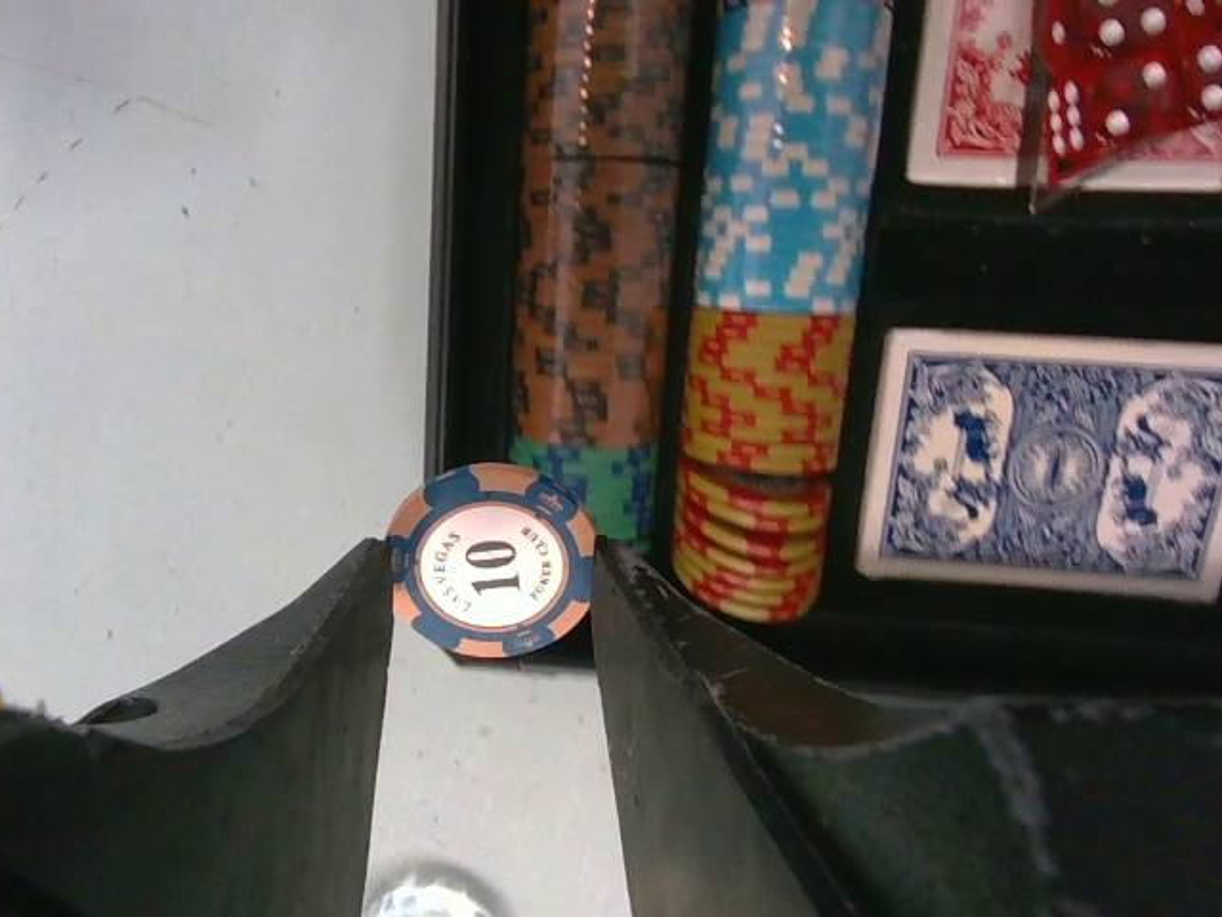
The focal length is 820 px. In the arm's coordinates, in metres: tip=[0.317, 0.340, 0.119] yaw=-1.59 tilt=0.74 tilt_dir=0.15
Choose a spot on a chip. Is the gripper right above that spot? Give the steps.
Chip: at (489, 533)
Going straight down, the gripper lands at: (491, 556)
Error right in the picture ≈ 0.000 m
Error up in the picture ≈ 0.004 m
Picture right, in the arm's axes = (cos(yaw), sin(yaw)) = (cos(-1.59), sin(-1.59)) = (-0.019, -1.000)
Picture up, in the arm's axes = (-sin(yaw), cos(yaw)) = (1.000, -0.019)
Move = error right × picture right + error up × picture up = 0.000 × (-0.019, -1.000) + 0.004 × (1.000, -0.019) = (0.004, 0.000) m
New position = tip + move = (0.317, 0.340) + (0.004, 0.000) = (0.321, 0.340) m
Length of the move = √(0.004² + 0.000²) = 0.004 m
Lined up (within 0.02 m)? 0.004 < 0.02, so yes
